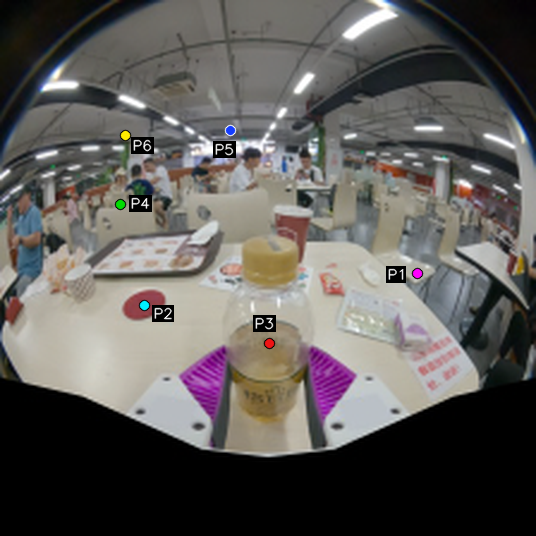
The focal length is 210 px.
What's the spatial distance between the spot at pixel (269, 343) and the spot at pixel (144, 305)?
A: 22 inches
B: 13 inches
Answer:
B
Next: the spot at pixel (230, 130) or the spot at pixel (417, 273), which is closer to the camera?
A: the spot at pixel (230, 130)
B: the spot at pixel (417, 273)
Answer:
B
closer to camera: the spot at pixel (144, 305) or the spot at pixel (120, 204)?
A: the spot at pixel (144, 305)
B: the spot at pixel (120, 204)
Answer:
A
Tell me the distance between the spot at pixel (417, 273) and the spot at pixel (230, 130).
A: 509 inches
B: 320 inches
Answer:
B
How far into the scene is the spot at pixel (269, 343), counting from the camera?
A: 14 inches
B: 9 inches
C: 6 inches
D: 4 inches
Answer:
D
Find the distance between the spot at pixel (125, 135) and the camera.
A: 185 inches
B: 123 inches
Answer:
A
